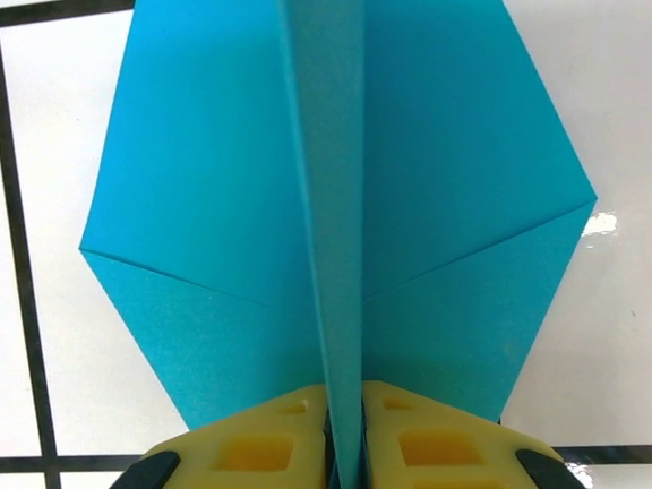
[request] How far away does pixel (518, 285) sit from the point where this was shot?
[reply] about 86mm
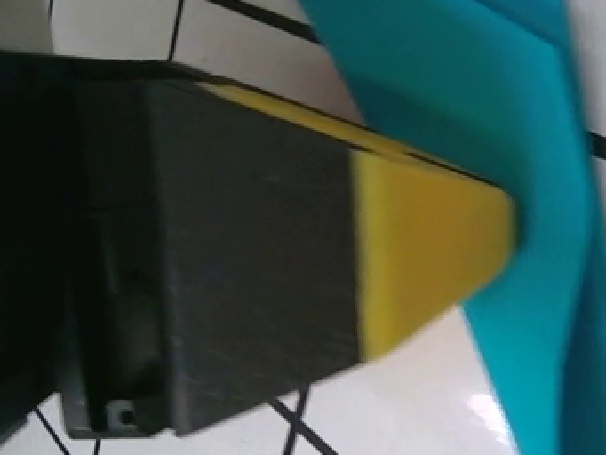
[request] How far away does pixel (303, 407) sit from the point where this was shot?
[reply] about 194mm
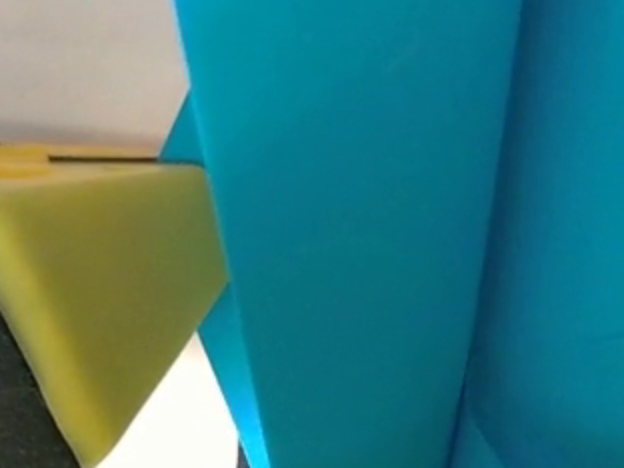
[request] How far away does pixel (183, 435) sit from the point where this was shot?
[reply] about 138mm
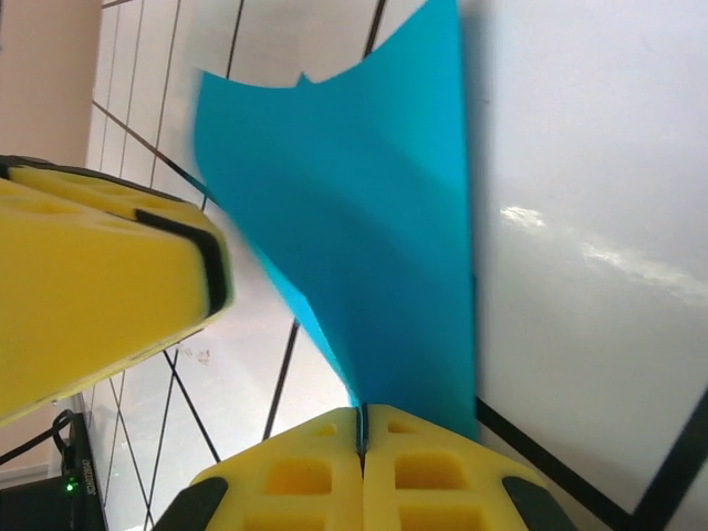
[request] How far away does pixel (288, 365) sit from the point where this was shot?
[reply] about 146mm
